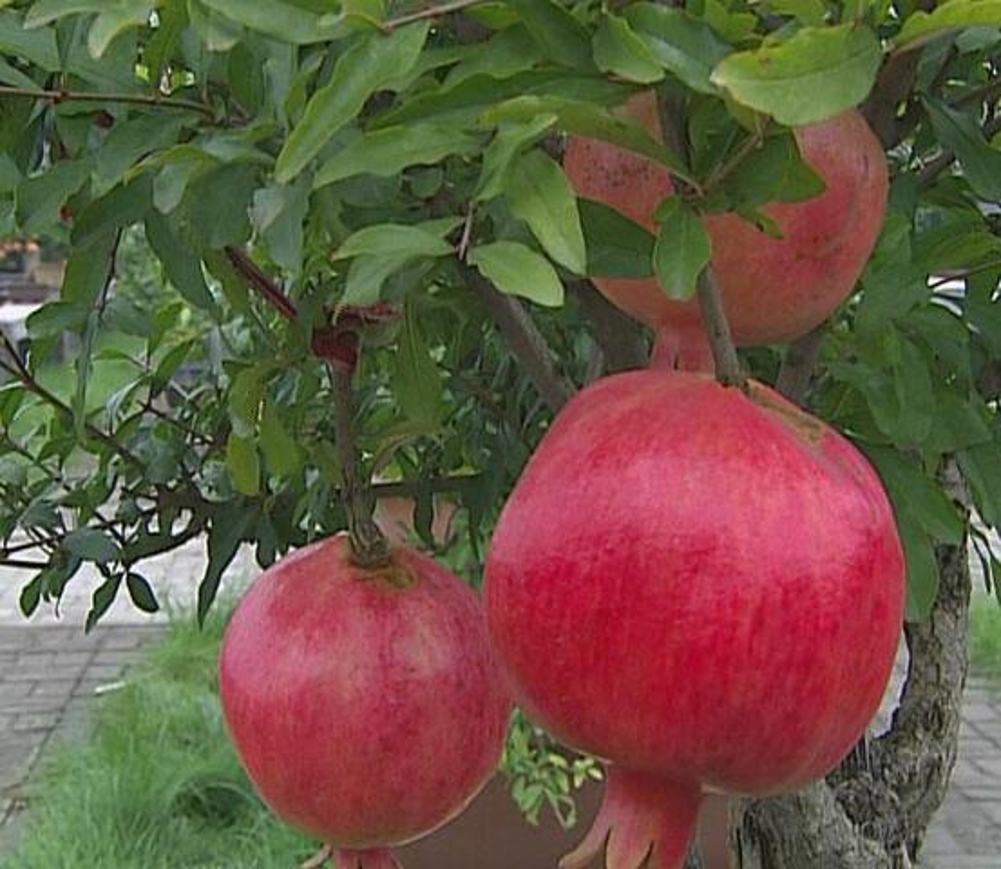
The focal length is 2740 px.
Can you estimate how wide the large red pomegranate at (739, 247) actually is in cm?
8.3
The green leaf at (587, 125) — real length in cm?
5.4
Could you tell me the width of the narrow leaf at (804, 73) in cm?
2.2
depth of the large red pomegranate at (739, 247)
Measure in cm.
75.0
